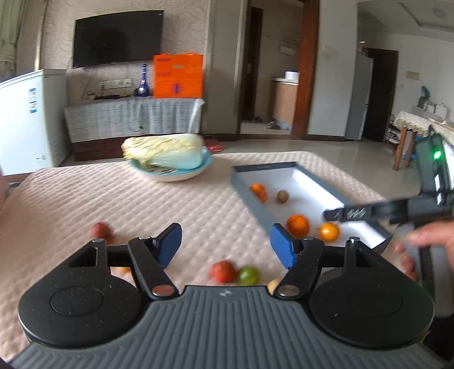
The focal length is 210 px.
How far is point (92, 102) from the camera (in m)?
1.51
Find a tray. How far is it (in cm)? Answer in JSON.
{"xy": [252, 199], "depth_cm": 36.0}
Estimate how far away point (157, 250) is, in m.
0.10
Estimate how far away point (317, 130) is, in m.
2.69
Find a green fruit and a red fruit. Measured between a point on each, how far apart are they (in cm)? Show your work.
Green fruit: pixel (248, 274), depth ≈ 22.8 cm
Red fruit: pixel (223, 271), depth ≈ 22.5 cm
Offset in the image plane ≈ 3.0 cm
Depth offset = 22.8 - 22.5 = 0.3 cm
Distance = √(offset in the image plane² + depth offset²) = √(3.0² + 0.3²) = 3.0 cm
